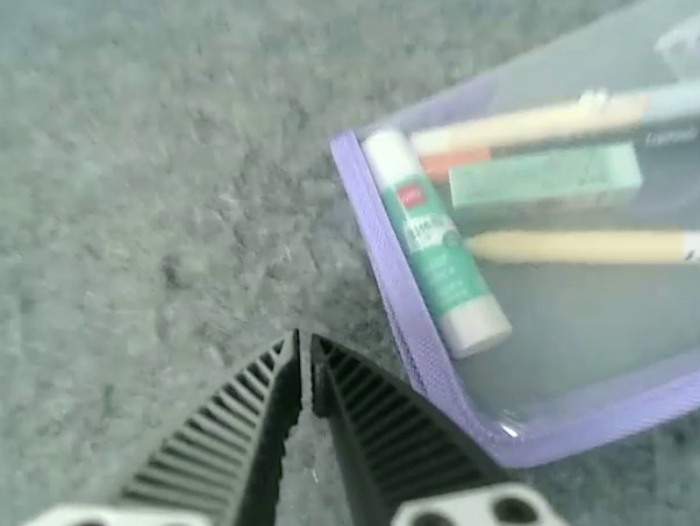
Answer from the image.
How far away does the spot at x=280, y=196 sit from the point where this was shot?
From the viewpoint of this photo, the spot at x=280, y=196 is 21.0 cm away.
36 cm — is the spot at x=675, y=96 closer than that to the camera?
yes
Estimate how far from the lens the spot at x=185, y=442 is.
From the viewpoint of this photo, the spot at x=185, y=442 is 9.0 cm away.
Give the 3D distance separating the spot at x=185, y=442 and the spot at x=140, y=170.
The actual distance between the spot at x=185, y=442 and the spot at x=140, y=170 is close to 16.3 cm.
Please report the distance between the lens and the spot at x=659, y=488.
The spot at x=659, y=488 is at a depth of 15.3 cm.
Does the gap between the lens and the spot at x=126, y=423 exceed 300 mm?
no
